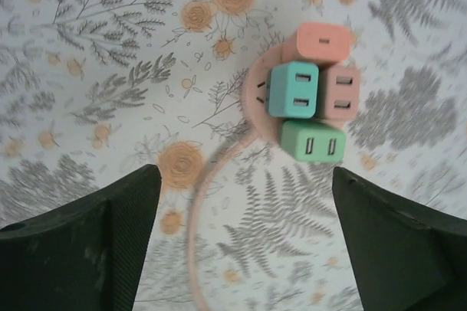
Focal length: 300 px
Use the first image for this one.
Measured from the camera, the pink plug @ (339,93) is two hundred twenty-five millimetres away.
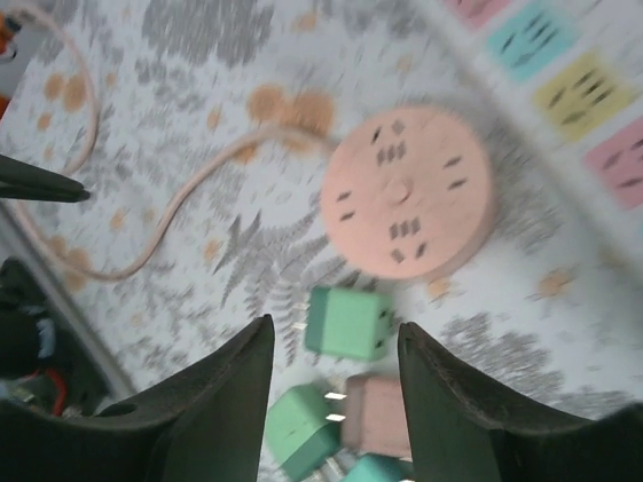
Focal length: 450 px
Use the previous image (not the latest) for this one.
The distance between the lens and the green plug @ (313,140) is two hundred twenty-three millimetres.
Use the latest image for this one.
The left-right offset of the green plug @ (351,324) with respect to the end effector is eight millimetres to the right.
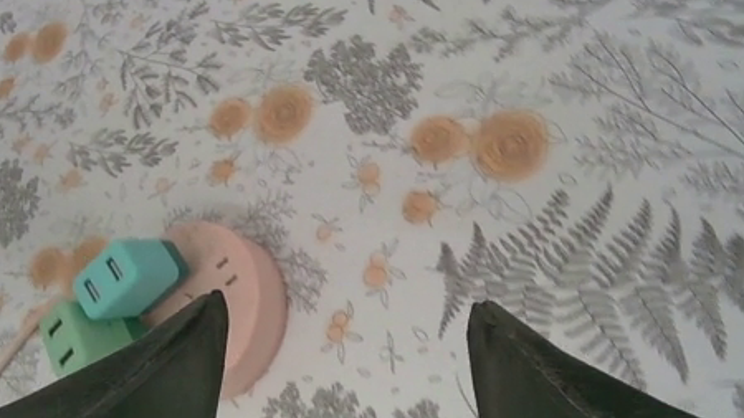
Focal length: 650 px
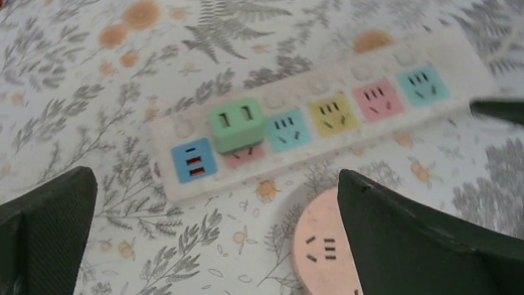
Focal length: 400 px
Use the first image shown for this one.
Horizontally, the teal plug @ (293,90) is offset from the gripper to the right.
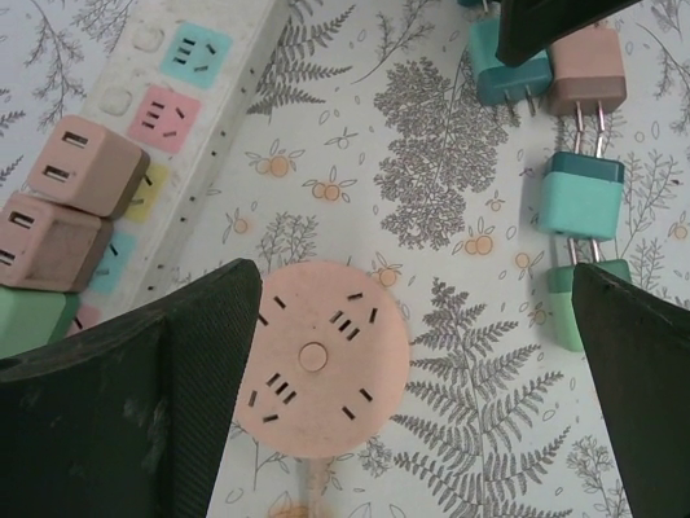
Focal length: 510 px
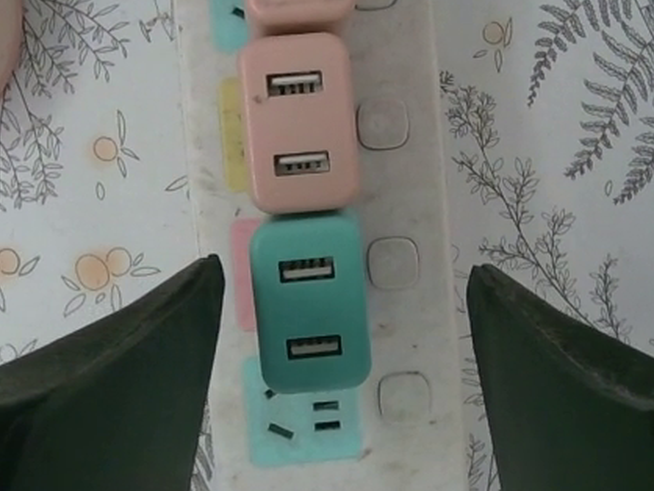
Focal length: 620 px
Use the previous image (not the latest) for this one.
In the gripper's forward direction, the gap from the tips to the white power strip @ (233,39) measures one hundred eighty-two millimetres.
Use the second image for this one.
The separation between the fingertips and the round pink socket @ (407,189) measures one hundred twenty-eight millimetres.
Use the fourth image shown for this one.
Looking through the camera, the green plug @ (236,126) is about two hundred ninety-eight millimetres away.
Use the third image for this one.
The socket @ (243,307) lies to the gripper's left.
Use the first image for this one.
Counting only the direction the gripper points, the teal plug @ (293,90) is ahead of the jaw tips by eighty-five millimetres.
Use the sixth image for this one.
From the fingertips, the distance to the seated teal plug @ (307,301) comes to thirteen millimetres.
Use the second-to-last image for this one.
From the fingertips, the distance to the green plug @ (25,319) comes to two hundred three millimetres.
